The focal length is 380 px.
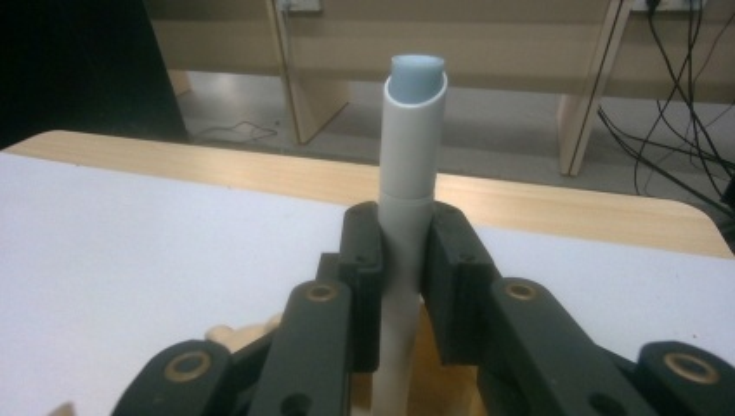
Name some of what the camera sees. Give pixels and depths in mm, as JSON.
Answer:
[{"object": "upright grey glue stick", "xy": [413, 156], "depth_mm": 80}]

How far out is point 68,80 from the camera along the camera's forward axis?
3.363 ft

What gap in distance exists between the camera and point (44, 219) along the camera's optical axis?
33.0 cm

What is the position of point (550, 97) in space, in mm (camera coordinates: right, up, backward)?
(1011, 608, -2070)

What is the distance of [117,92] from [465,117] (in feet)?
4.97

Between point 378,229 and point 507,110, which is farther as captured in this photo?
point 507,110

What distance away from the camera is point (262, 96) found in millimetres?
2312

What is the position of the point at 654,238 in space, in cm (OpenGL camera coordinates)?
(22.2, -2.3, -28.9)

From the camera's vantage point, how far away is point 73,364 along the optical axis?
0.702 feet

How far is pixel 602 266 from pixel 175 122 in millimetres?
1369

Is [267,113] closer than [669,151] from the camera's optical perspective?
No

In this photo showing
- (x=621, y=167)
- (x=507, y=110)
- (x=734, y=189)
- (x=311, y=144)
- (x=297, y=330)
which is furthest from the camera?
(x=507, y=110)

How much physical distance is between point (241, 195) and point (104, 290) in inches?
4.97

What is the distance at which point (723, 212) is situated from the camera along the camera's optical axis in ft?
3.92

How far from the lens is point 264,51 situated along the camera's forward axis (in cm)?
156.2

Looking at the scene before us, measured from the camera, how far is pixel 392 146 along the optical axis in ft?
0.26

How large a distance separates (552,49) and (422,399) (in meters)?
1.34

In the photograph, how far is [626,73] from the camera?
119.6cm
